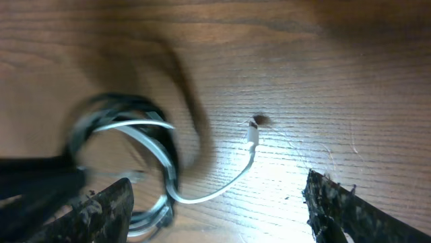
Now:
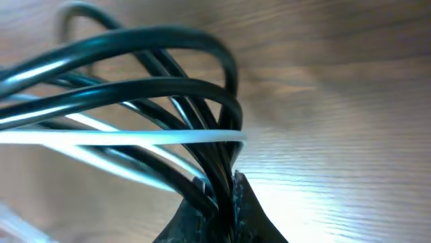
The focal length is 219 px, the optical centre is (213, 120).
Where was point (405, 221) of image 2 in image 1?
[401, 203]
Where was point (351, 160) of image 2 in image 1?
[349, 133]
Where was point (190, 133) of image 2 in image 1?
moved
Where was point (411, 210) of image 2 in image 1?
[410, 193]
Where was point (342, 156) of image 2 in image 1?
[338, 129]
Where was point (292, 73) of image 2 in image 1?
[284, 12]
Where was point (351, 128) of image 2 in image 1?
[356, 93]
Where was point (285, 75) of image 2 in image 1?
[274, 15]
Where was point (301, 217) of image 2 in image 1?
[282, 192]
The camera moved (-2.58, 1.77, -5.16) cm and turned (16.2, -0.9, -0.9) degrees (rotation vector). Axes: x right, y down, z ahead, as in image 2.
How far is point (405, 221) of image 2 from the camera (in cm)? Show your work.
Match in image 1: (401, 203)
Lens distortion: small
With the camera's turn undone = (401, 203) rotated by (-16.2, 0.9, 0.9) degrees = (439, 291)
Shift in y = 291 - 221 = 70 px
Pixels from centre = 291 - 120 = 171 px
Depth = (focal length * move down - pixels from centre * move ahead) / shift = (219 * 1.77 - 171 * (-5.16)) / 70 = (387.63 - (-882.36)) / 70 = 1269.99 / 70 = 18.1 cm
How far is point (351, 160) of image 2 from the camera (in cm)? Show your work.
Match in image 1: (349, 133)
Lens distortion: small
With the camera's turn undone = (349, 133) rotated by (-16.2, 0.9, 0.9) degrees = (362, 201)
Shift in y = 201 - 160 = 41 px
Pixels from centre = 201 - 120 = 81 px
Depth = (focal length * move down - pixels from centre * move ahead) / shift = (219 * 1.77 - 81 * (-5.16)) / 41 = (387.63 - (-417.96)) / 41 = 805.59 / 41 = 19.6 cm
